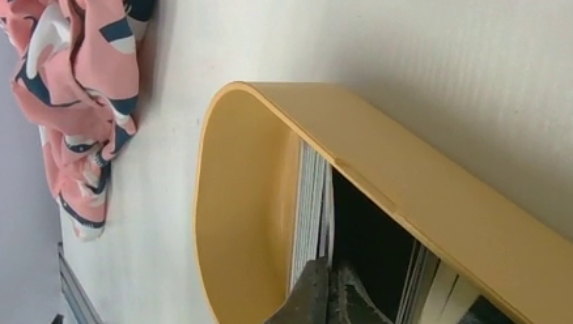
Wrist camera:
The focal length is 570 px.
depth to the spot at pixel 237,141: 222 mm.
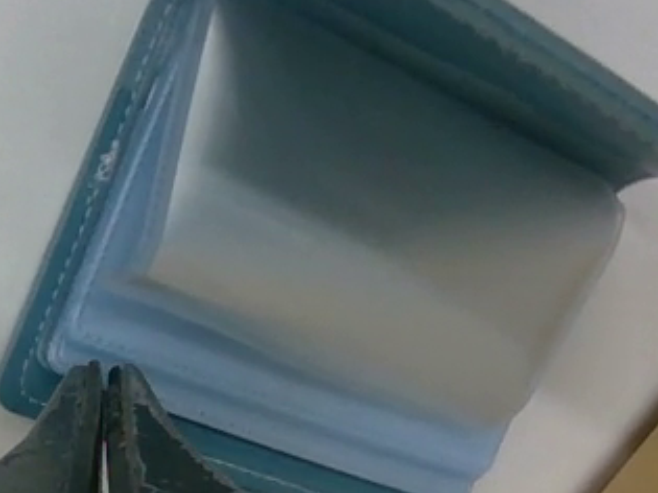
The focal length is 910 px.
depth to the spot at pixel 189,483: 93 mm.
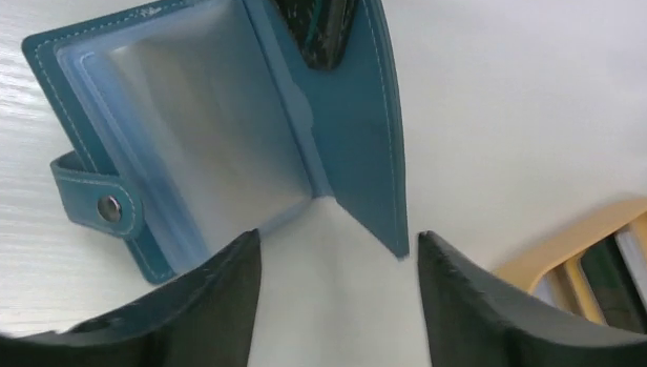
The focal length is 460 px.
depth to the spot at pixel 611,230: 246 mm.
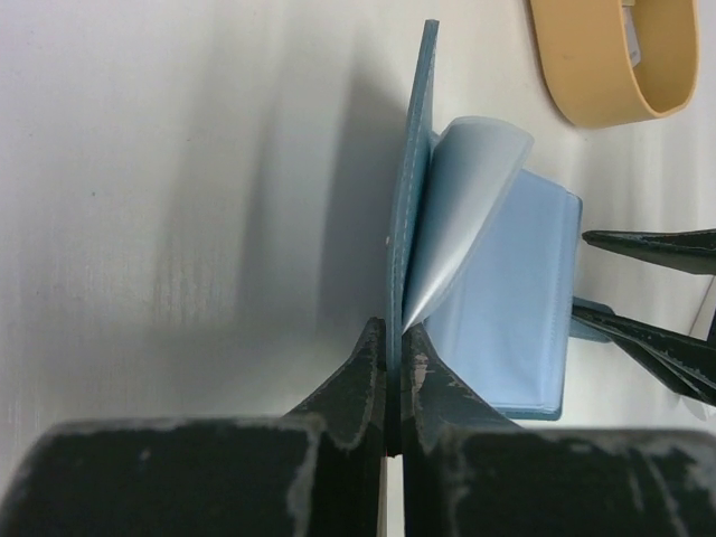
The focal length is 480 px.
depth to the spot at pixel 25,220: 107 mm.
